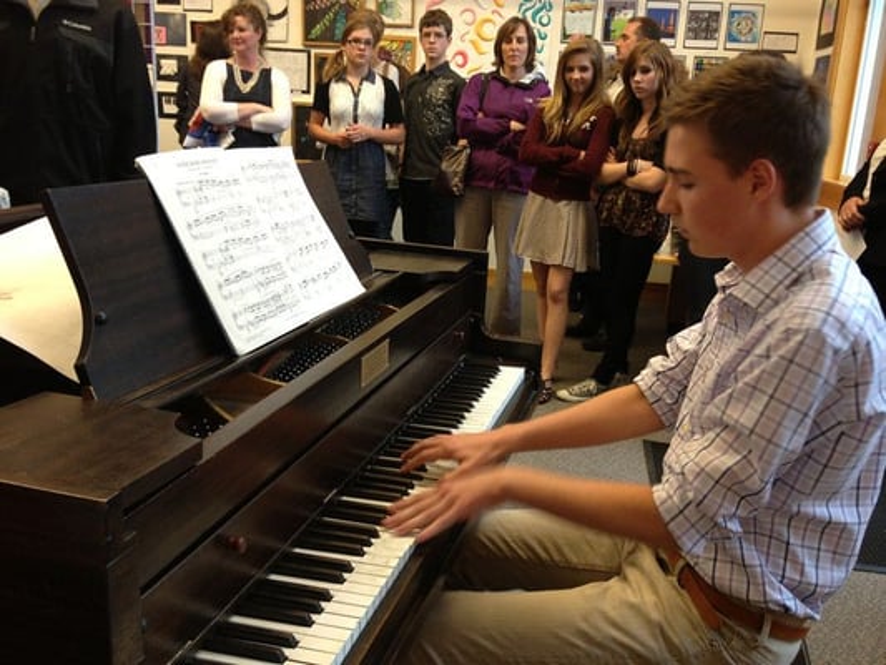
Input: How much further away from here is the sheet music at (x=251, y=238) than the black piano key at (x=255, y=634)?
Output: Close to 0.22 m.
Input: How far into the scene is the surface at (x=47, y=128), counting from the camera?
Output: Around 2.24 m.
Input: Given the surface at (x=243, y=195) and the surface at (x=100, y=73), return the one farther from the camera.
Output: The surface at (x=100, y=73), by depth.
Input: Find the distance between the black piano key at (x=255, y=634) and the sheet music at (x=251, y=238).
Output: About 0.49 m, straight-line.
Input: What's the length of the vector from the surface at (x=47, y=128) to the surface at (x=727, y=557)?
Output: Roughly 1.39 m in a straight line.
